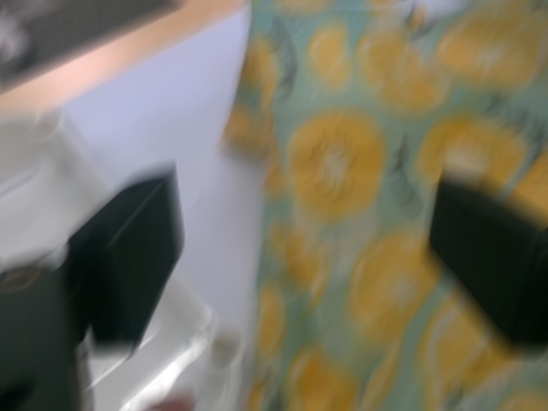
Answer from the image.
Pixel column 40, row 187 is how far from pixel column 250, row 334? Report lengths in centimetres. 16.0 cm
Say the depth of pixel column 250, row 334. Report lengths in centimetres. 19.9 cm
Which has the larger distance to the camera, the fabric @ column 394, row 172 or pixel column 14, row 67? Pixel column 14, row 67
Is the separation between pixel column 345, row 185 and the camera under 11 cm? No
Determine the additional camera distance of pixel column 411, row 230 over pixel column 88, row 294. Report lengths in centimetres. 9.4 cm
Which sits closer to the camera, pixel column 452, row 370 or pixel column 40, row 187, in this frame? Pixel column 452, row 370
